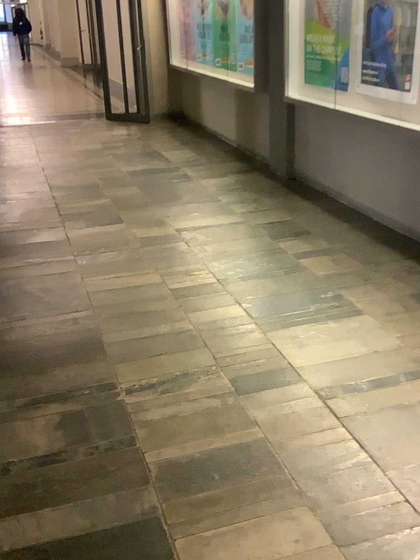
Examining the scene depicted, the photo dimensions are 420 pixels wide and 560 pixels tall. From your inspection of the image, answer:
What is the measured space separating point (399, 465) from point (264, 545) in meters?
0.61

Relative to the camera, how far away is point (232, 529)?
2.12 meters

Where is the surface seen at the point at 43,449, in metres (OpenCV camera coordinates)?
(-0.61, 0.62, 2.54)

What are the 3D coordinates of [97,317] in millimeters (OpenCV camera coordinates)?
(-589, 198, 3628)

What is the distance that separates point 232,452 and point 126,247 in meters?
2.42

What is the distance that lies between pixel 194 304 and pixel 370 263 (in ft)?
4.03

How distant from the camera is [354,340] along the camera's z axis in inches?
128

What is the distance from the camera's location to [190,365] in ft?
10.2

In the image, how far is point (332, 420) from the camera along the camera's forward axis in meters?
2.64

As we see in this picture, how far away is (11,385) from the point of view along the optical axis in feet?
9.86

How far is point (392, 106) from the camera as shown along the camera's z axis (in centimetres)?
453

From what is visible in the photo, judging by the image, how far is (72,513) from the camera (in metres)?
2.21

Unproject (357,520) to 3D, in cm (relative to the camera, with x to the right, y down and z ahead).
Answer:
(46, 75, 212)

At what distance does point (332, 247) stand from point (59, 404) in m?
2.34

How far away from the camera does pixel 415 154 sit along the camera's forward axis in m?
4.43

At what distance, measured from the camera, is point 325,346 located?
321 centimetres
